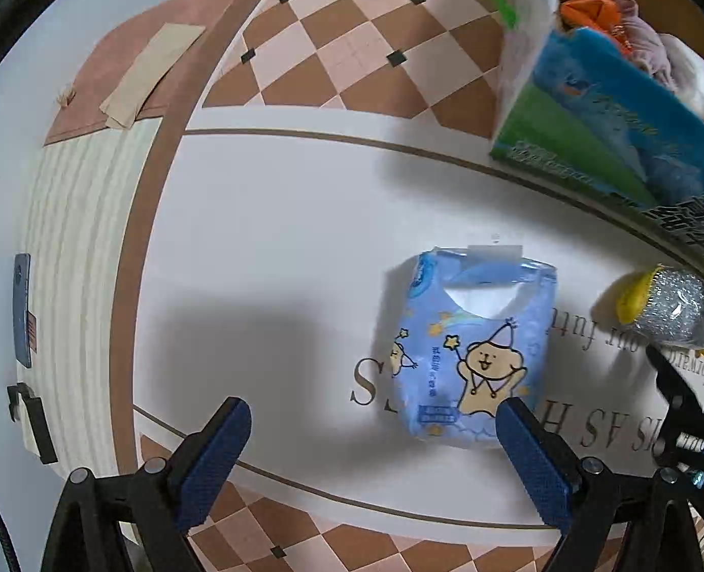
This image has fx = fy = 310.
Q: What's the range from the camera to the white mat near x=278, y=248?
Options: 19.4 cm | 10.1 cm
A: 19.4 cm
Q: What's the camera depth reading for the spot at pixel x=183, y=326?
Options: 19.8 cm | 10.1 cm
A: 19.8 cm
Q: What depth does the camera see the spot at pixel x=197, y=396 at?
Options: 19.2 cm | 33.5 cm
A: 19.2 cm
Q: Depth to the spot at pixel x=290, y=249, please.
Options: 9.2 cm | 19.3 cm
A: 19.3 cm
